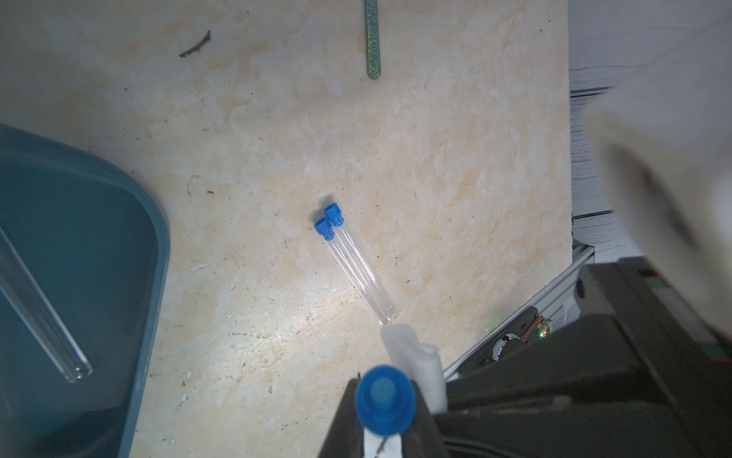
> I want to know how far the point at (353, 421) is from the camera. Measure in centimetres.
7.0 cm
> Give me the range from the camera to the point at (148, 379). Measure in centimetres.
22.0 cm
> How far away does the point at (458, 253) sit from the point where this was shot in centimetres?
37.3 cm
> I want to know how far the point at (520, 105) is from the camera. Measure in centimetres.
37.7 cm
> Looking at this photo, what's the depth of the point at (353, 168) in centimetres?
27.3 cm
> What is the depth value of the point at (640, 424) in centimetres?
6.1 cm
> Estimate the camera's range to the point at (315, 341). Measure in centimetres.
28.9 cm
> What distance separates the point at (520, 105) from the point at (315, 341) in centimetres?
41.6 cm
